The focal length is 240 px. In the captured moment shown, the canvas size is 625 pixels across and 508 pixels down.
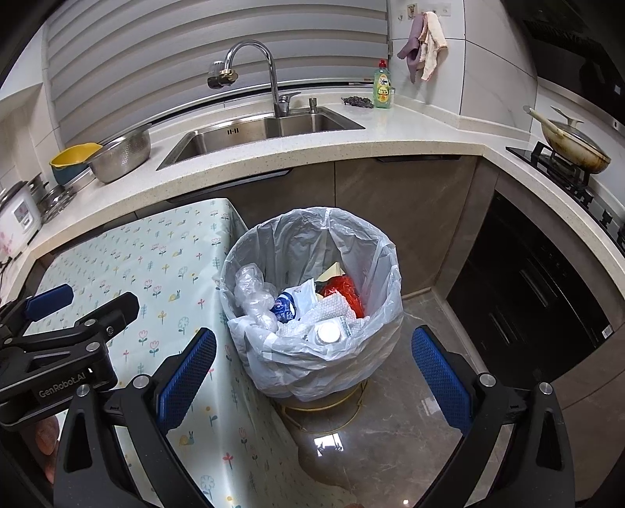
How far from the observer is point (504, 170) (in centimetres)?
50.8

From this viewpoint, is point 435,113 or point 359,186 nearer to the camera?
point 359,186

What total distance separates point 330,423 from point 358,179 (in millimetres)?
832

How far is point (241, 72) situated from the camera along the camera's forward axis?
74.1 cm

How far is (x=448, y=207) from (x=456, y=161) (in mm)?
177

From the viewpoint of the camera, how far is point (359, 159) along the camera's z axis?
53.5 cm

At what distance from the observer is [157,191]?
43.8 cm

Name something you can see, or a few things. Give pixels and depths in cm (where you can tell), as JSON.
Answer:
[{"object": "blue-and-white wrapper", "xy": [289, 305], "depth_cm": 36.1}, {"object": "translucent white bag", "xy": [352, 242], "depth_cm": 39.8}, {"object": "red wrapper", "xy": [344, 293]}, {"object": "white-capped bottle", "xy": [328, 332], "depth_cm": 27.3}]

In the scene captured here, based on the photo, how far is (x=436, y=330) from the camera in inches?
38.56

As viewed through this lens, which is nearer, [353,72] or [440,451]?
[440,451]

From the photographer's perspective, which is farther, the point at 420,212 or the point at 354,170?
the point at 420,212

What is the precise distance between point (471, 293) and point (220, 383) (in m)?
0.949

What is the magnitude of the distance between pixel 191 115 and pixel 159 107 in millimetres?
168

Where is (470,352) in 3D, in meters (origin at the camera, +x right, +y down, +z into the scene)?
(0.691, 0.397, 0.855)

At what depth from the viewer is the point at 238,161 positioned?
455mm

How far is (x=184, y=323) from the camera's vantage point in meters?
0.266

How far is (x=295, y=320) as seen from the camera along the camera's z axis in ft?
1.151

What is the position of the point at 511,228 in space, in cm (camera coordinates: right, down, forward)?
(61.1, -10.5, 56.1)
